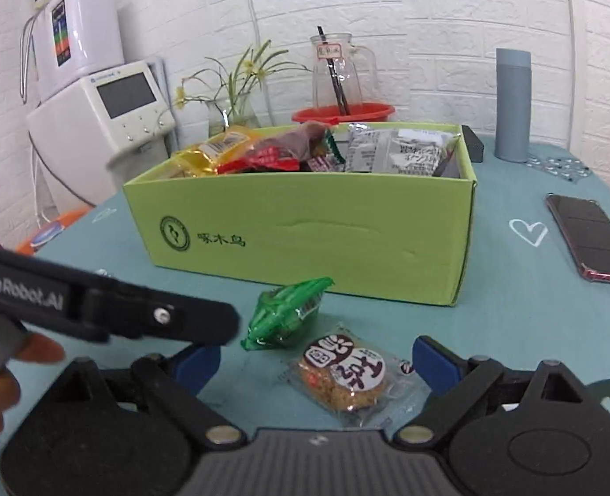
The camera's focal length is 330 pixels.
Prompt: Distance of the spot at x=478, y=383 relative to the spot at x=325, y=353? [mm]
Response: 95 mm.

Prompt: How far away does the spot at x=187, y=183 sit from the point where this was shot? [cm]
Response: 23.1 cm.

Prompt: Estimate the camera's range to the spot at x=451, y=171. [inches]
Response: 8.1 in.

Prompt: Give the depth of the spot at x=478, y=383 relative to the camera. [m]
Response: 0.073 m.

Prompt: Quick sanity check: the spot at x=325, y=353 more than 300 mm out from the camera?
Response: No.

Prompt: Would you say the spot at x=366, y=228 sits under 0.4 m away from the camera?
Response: Yes.

